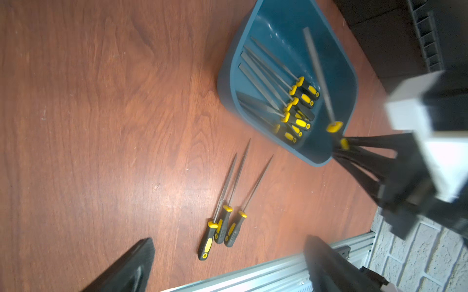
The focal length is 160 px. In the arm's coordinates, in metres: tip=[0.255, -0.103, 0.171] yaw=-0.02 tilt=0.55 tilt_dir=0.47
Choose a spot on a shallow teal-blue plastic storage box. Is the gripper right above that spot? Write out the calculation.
Shallow teal-blue plastic storage box: pixel (275, 22)
Where the gripper would land: (176, 163)
Gap right in the picture ≈ 0.154 m
Gap up in the picture ≈ 0.189 m
Picture right, in the arm's axes = (cos(yaw), sin(yaw)) = (cos(-0.02), sin(-0.02)) = (1.000, -0.020)
Picture up, in the arm's axes = (-sin(yaw), cos(yaw)) = (0.020, 1.000)
Move = gap right · picture right + gap up · picture up = 0.154 · (1.000, -0.020) + 0.189 · (0.020, 1.000) = (0.158, 0.186) m
Goal = tip + move = (0.255, -0.103) + (0.158, 0.186) = (0.413, 0.083) m
Distance to move = √(0.158² + 0.186²) = 0.244 m
Lined up (within 0.02 m)? 0.244 ≥ 0.02, so no
